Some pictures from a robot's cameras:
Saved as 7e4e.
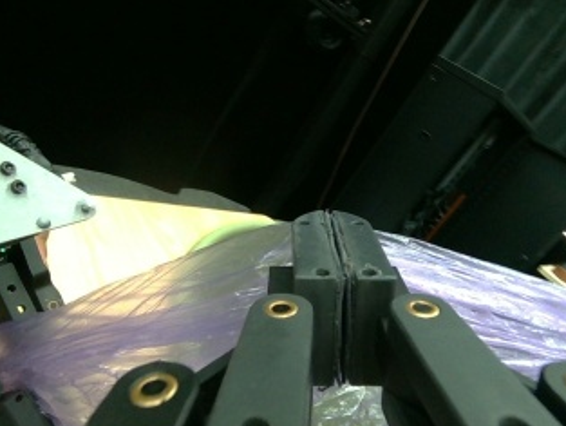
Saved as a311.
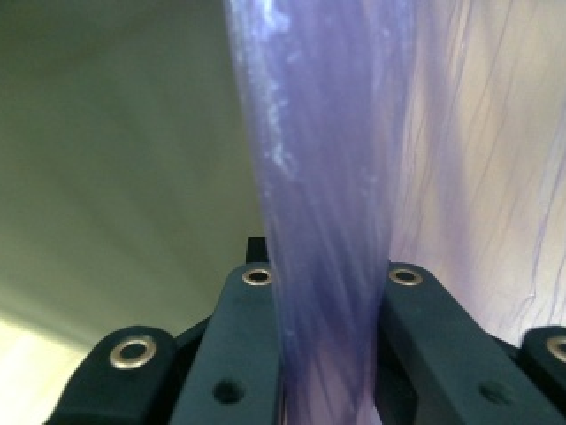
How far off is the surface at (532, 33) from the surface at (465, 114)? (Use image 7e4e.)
Approximately 0.81 m.
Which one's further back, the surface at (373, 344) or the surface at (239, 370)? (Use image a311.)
It would be the surface at (373, 344).
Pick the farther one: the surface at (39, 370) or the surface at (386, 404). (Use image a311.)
The farther one is the surface at (39, 370).
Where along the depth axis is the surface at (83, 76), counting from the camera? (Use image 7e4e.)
Roughly 1.13 m from the viewpoint.
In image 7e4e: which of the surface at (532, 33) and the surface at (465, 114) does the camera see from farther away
The surface at (532, 33) is farther.
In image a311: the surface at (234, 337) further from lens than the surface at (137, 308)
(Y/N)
N.
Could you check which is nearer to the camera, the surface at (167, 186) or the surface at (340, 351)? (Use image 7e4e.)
The surface at (340, 351) is nearer.
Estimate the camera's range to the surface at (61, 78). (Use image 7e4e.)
Close to 1.11 m.
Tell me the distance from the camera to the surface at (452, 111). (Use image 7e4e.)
Close to 1.53 m.
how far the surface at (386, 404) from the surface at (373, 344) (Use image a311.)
I'd say 0.01 m.
